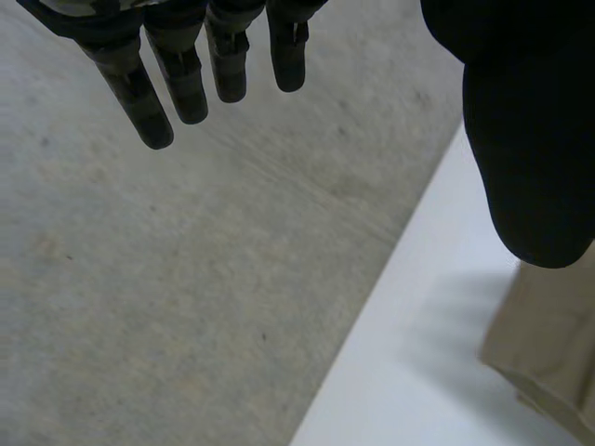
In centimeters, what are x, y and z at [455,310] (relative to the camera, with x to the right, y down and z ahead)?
(12.1, 6.6, 28.1)

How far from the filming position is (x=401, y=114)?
0.549 meters

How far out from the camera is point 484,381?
210 millimetres

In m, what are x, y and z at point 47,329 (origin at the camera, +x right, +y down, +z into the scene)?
(-0.321, 0.133, 0.464)

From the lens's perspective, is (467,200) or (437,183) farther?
(437,183)

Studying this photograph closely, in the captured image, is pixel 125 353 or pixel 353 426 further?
pixel 125 353

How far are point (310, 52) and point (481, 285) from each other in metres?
0.428

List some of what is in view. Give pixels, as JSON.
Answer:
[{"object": "shorts", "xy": [549, 344]}]

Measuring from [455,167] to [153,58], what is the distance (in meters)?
0.441

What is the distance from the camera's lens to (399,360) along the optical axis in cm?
32.0

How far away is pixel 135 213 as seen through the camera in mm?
491

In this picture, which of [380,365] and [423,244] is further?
[423,244]

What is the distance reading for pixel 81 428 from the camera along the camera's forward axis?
456 millimetres

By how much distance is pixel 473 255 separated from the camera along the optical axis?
0.987 ft

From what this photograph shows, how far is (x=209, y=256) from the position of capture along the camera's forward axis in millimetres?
496

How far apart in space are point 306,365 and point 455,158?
1.130 ft

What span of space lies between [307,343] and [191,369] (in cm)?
15.7

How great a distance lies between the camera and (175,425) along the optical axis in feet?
1.537
